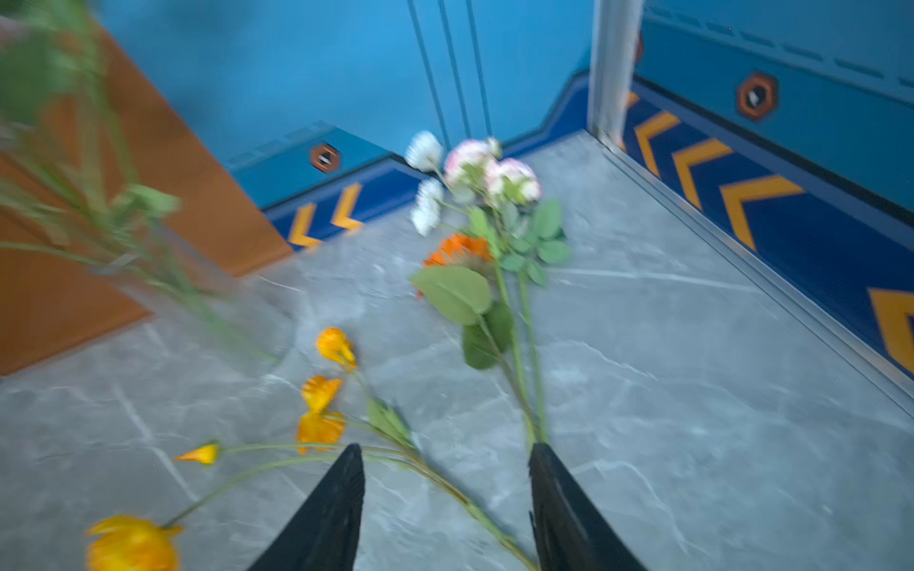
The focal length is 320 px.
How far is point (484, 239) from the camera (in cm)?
39.1
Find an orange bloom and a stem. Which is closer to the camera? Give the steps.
Orange bloom: at (134, 546), depth ≈ 19.5 cm
Stem: at (521, 276), depth ≈ 37.9 cm
Compare the depths: 19.5 < 37.9
Closer to the camera: orange bloom
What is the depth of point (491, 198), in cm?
44.6
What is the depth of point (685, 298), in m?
0.332
